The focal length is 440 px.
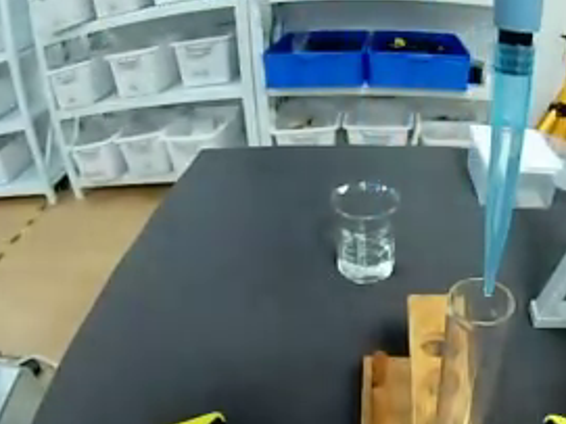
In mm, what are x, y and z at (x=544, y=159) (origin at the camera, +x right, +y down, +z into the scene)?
(327, -76, 491)

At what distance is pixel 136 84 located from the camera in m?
2.031

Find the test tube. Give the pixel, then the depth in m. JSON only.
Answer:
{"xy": [462, 385], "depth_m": 0.124}

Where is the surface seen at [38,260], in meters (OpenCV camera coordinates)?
(-1.259, 0.194, 1.988)

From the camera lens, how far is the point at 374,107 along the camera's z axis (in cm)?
211.6

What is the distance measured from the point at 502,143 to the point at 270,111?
196.8 centimetres

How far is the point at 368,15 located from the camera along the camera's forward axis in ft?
7.025

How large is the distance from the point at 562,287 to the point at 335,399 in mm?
221

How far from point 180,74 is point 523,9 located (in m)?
2.313

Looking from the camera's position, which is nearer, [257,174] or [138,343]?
[138,343]

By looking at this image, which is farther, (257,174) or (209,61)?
(209,61)

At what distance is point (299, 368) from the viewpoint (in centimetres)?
35.3

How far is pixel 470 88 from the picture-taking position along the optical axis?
170.4 cm

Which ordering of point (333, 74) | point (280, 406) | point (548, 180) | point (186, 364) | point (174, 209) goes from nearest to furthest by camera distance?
point (280, 406) → point (186, 364) → point (548, 180) → point (174, 209) → point (333, 74)

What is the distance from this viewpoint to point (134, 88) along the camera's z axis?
205.0cm

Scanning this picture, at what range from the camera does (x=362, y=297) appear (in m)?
0.417

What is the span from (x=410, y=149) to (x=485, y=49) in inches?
69.55

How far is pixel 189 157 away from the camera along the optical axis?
2.100m
